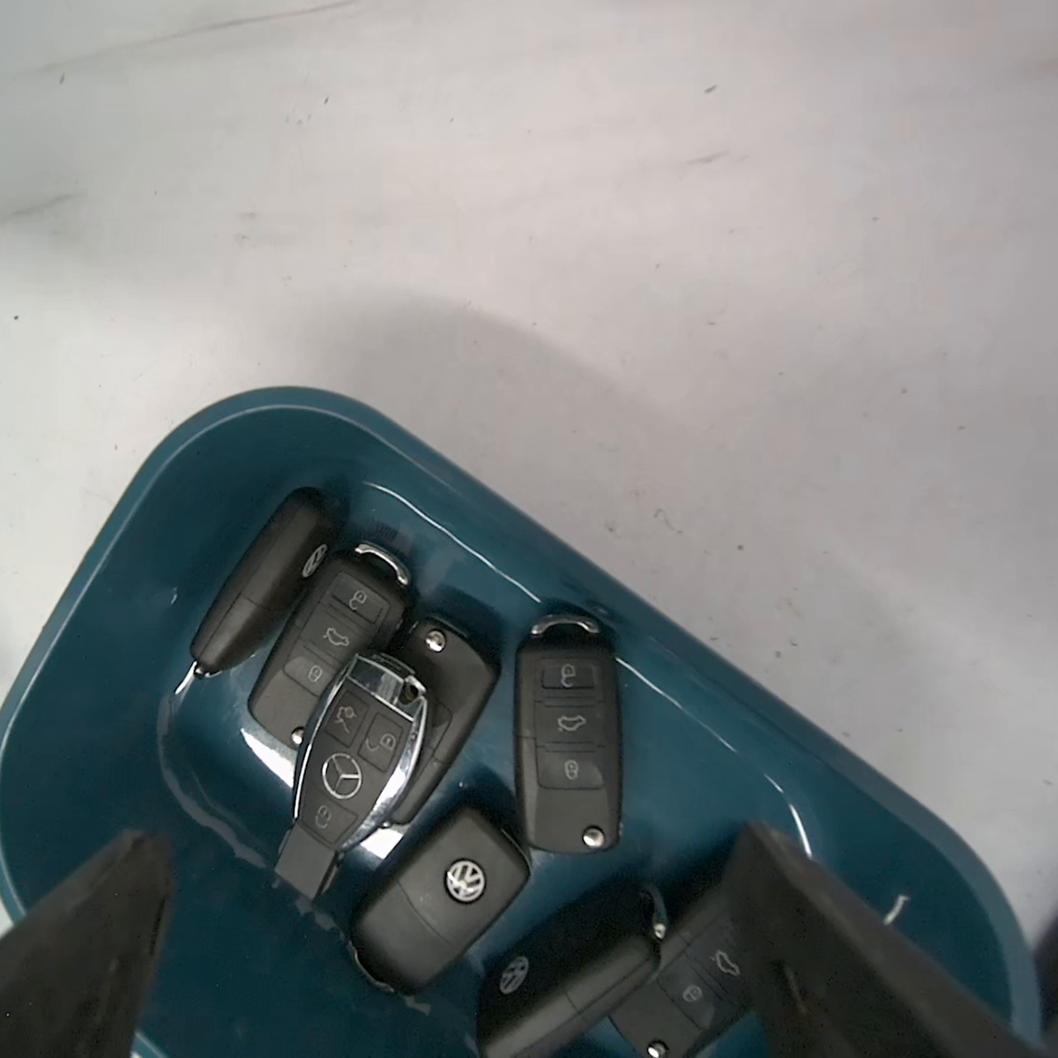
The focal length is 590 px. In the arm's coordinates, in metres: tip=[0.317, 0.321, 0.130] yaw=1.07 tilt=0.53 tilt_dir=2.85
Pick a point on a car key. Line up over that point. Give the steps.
Car key: at (353, 760)
Where the gripper would land: (487, 717)
Gap right in the image ~ -0.039 m
Gap up in the image ~ -0.011 m
Image right, in the arm's axes = (cos(yaw), sin(yaw)) = (cos(1.07), sin(1.07)) = (0.480, 0.877)
Image up, in the arm's axes = (-sin(yaw), cos(yaw)) = (-0.877, 0.480)
Move = gap right * image right + gap up * image up = -0.039 * (0.480, 0.877) + (-0.011) * (-0.877, 0.480) = (-0.009, -0.039) m
New position = tip + move = (0.317, 0.321) + (-0.009, -0.039) = (0.308, 0.282) m
Length of the move = sqrt((-0.009)**2 + (-0.039)**2) = 0.040 m
Lined up before the move (within 0.02 m)? 0.040 >= 0.02, so no
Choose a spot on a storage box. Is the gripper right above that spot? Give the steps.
Storage box: at (62, 733)
Where the gripper would land: (487, 717)
Gap right in the image ~ -0.118 m
Gap up in the image ~ -0.001 m
Image right, in the arm's axes = (cos(yaw), sin(yaw)) = (cos(1.07), sin(1.07)) = (0.480, 0.877)
Image up, in the arm's axes = (-sin(yaw), cos(yaw)) = (-0.877, 0.480)
Move = gap right * image right + gap up * image up = -0.118 * (0.480, 0.877) + (-0.001) * (-0.877, 0.480) = (-0.056, -0.104) m
New position = tip + move = (0.317, 0.321) + (-0.056, -0.104) = (0.261, 0.217) m
Length of the move = sqrt((-0.056)**2 + (-0.104)**2) = 0.118 m
Lined up (within 0.02 m)? 0.118 >= 0.02, so no
